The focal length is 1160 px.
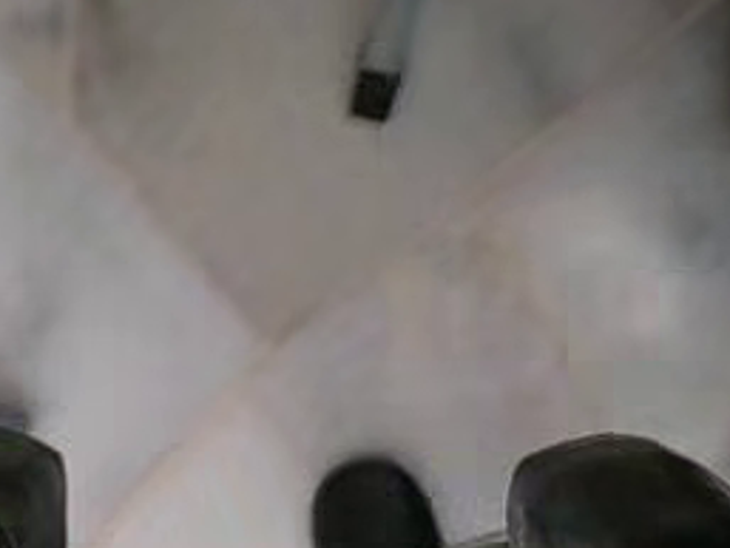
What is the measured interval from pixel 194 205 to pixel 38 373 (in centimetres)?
12.8

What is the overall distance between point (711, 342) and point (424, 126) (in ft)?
0.65

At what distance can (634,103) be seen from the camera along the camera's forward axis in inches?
26.18

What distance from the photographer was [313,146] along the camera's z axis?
64.9 cm

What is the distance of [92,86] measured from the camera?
2.100 ft

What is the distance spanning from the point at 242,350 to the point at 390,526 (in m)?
0.13

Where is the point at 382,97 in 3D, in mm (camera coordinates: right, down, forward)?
(8, -91, 631)

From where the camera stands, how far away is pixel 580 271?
0.66 m

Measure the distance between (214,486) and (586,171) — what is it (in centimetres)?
26.7

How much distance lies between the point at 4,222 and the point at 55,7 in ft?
0.40

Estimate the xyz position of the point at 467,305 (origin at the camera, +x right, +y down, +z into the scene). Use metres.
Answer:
(0.055, 0.019, 0.656)

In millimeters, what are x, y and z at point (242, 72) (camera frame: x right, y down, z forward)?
(-67, -109, 646)

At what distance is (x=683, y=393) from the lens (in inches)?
26.25

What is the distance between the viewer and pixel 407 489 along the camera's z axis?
641mm

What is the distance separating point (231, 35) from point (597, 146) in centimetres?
20.8

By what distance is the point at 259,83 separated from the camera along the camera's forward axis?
64.7 centimetres

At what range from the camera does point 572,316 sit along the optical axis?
661mm

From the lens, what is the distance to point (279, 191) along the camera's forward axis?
2.124ft
